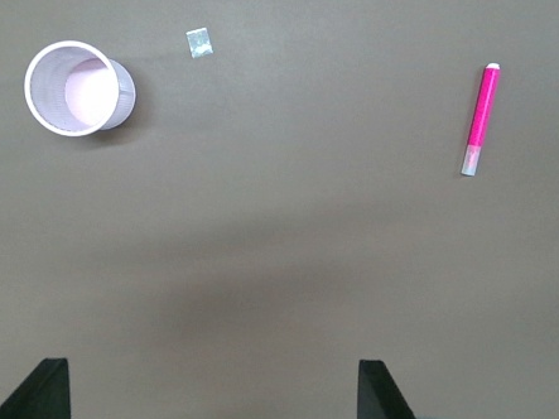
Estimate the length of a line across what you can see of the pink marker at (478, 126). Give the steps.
Real size ≈ 13.2 cm
Endpoints: (466, 175), (494, 63)
Size in the image = √((494 − 466)² + (175 − 63)²) = 115 px
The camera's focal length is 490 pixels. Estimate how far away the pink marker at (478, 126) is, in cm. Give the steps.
Depth = focal length × real size ÷ size in the image = 490 × 13.2 ÷ 115 = 56.2 cm
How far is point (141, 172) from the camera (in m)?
0.574
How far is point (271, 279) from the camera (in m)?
0.595
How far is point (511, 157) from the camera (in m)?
0.580
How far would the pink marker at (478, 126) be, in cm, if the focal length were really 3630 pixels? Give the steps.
Depth = focal length × real size ÷ size in the image = 3630 × 13.2 ÷ 115 = 416.7 cm
